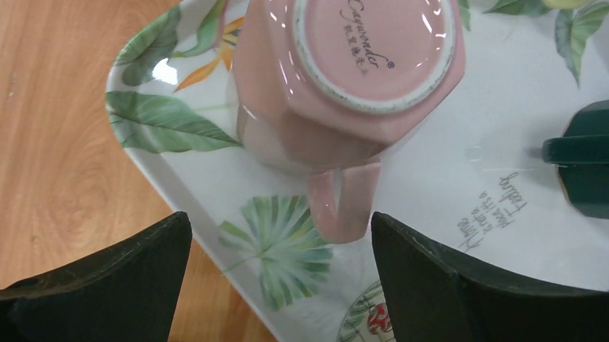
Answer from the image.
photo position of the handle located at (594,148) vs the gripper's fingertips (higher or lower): higher
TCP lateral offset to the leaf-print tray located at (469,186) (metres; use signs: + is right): 0.129
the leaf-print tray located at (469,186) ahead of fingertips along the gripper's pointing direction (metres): 0.060
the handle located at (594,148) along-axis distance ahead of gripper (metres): 0.050
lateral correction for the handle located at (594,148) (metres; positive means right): 0.176
